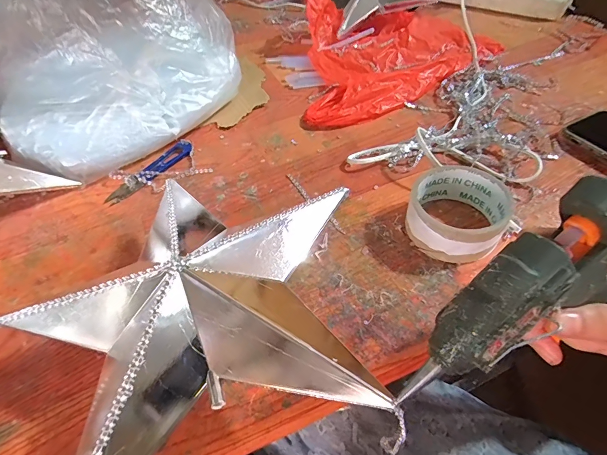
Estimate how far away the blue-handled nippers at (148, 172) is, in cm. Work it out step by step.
Edge pixels: (104, 202), (191, 143)
Physical size ~ 12.5 cm
Size in the image = sqrt((191 - 104)**2 + (202 - 143)**2) = 105 px
Focal length ~ 350 px
Depth = focal length * physical size / size in the image = 350 * 12.5 / 105 = 41.7 cm
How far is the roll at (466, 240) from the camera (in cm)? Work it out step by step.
Edge pixels: (405, 213), (514, 212)
Physical size ~ 9.9 cm
Size in the image = sqrt((514 - 405)**2 + (213 - 212)**2) = 109 px
Depth = focal length * physical size / size in the image = 350 * 9.9 / 109 = 31.8 cm
